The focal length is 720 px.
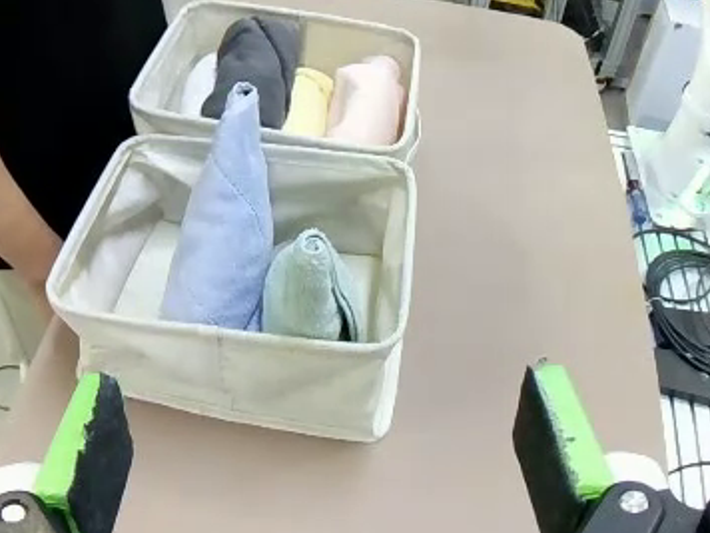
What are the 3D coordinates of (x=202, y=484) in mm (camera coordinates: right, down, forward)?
(-123, 181, 569)

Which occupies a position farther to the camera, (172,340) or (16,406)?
(16,406)

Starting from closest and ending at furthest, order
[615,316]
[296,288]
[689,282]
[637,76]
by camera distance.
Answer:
1. [296,288]
2. [615,316]
3. [689,282]
4. [637,76]

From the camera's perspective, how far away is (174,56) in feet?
2.522

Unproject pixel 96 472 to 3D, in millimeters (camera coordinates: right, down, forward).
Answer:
(-46, 38, 122)

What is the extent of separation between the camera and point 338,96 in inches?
30.65

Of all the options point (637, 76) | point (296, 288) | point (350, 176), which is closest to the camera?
point (296, 288)

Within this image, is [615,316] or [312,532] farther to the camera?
[615,316]

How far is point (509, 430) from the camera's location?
2.090ft

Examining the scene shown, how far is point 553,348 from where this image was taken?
2.296 feet

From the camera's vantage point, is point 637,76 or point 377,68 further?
point 637,76

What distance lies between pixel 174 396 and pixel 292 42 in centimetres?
41.9

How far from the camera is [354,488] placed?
58.5 cm

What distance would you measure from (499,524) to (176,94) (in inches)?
22.44

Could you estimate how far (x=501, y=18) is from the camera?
112.5 cm

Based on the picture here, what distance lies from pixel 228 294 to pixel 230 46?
12.70 inches

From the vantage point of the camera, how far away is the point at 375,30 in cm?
80.0

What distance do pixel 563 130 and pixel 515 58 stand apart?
0.564ft

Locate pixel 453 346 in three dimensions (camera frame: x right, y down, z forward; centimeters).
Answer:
(9.6, 7.8, 69.2)

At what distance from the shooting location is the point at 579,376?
0.684 m

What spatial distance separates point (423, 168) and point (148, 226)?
333 millimetres

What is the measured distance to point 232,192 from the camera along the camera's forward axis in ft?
1.882

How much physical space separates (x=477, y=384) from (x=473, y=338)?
52 mm
